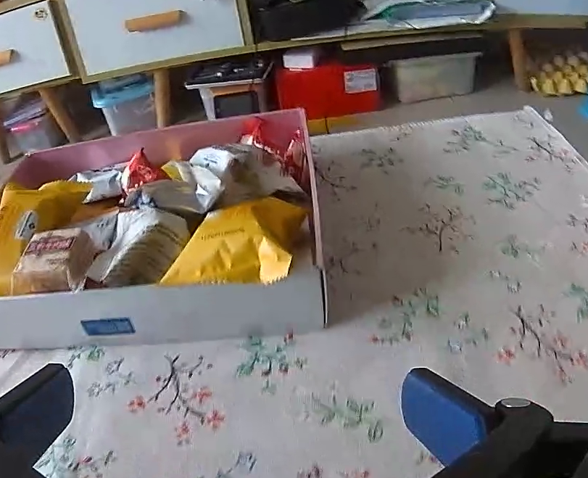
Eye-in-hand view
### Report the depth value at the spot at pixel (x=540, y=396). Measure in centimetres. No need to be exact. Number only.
25

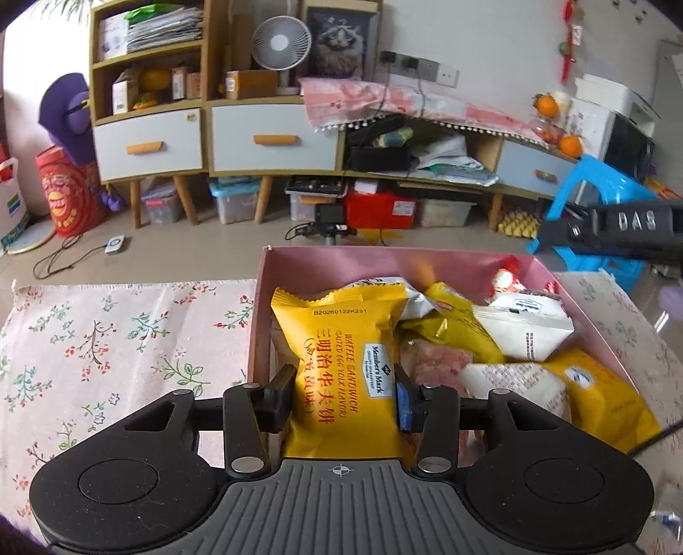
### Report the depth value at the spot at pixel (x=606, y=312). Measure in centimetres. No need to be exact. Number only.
29

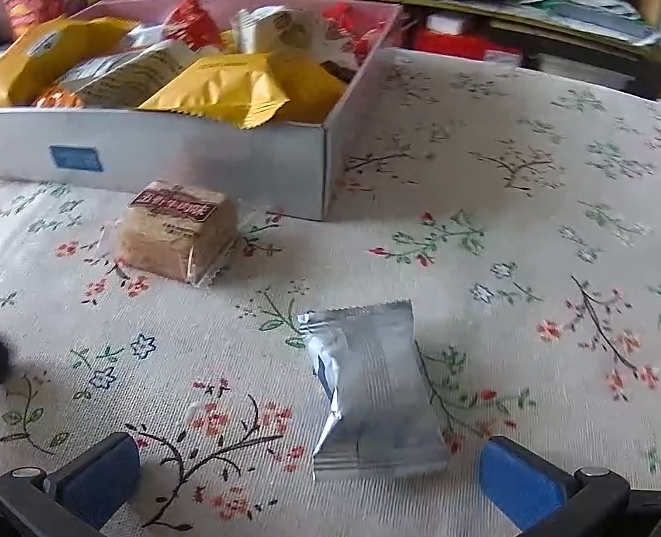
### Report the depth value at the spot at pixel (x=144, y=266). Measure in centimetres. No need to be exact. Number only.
20

